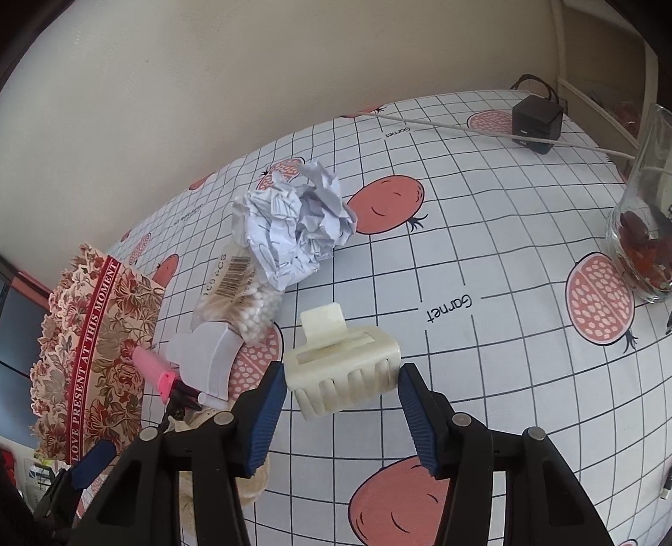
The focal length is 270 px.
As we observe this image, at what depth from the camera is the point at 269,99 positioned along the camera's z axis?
355 mm

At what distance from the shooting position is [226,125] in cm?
38.7

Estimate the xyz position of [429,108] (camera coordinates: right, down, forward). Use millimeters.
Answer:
(114, -208, 272)

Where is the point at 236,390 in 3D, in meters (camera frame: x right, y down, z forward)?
(-0.073, 0.085, 0.172)

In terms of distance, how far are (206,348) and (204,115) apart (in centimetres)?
40.5

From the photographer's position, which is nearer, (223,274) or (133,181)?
(223,274)

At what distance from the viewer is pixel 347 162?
26.2 centimetres

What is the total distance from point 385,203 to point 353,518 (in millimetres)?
225

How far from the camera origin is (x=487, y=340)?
13.0cm

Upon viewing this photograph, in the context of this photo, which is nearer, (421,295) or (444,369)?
(444,369)

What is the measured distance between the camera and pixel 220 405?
0.509 feet

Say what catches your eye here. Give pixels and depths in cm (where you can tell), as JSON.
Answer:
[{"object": "black adapter", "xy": [536, 118]}, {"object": "checked cloth", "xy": [487, 339], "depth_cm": 13.0}, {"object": "glass jar", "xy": [647, 235]}]

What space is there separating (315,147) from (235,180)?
12.2 cm

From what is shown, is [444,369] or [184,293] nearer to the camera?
[444,369]

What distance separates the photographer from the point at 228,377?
0.172 meters

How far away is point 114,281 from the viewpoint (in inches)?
8.30

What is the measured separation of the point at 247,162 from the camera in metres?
0.358

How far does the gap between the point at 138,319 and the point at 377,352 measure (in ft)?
0.875
